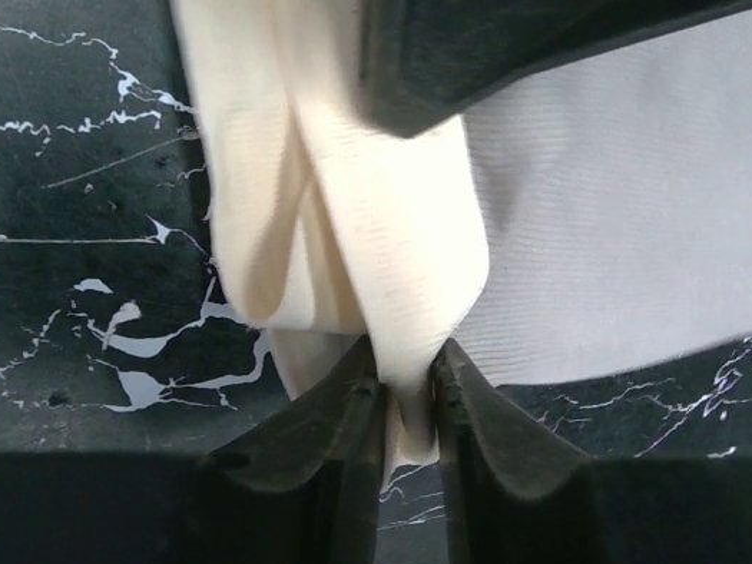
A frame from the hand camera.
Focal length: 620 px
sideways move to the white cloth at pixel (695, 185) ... 8.8 cm right
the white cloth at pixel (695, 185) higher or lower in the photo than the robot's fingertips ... higher
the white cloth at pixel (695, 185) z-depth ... 19.0 cm
